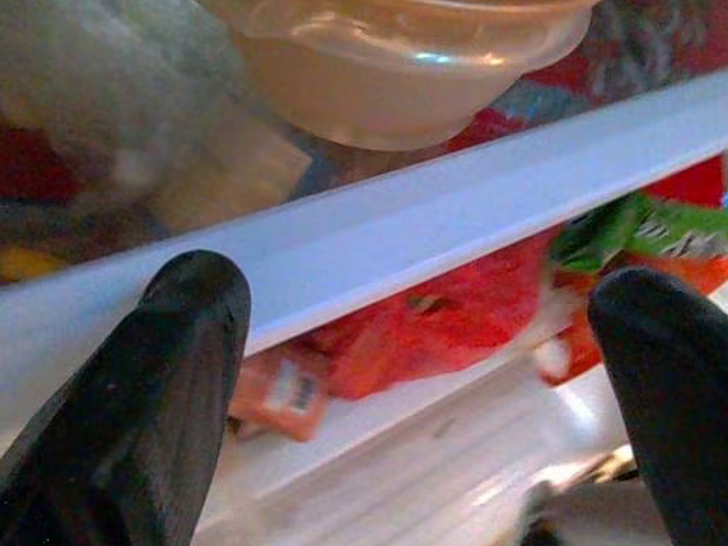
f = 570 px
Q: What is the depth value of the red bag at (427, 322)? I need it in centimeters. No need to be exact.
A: 33 centimeters
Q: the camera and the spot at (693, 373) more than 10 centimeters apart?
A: No
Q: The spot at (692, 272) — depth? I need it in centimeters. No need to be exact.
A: 40 centimeters
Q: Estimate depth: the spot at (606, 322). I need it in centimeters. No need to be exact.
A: 10 centimeters
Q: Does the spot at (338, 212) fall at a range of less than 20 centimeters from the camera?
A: Yes
